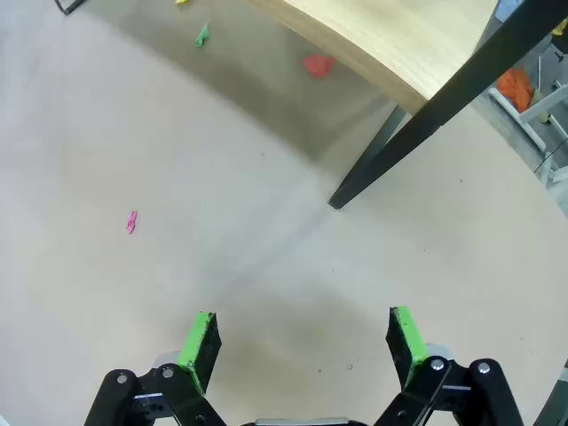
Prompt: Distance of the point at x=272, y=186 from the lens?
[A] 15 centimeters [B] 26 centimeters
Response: B

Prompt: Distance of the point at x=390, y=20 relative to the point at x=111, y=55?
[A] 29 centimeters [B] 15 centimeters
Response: A

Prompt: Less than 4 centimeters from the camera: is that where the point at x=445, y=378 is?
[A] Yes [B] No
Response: B

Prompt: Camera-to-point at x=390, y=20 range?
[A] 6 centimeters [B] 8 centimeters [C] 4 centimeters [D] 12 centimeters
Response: D

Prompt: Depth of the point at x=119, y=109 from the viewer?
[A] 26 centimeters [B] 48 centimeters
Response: A

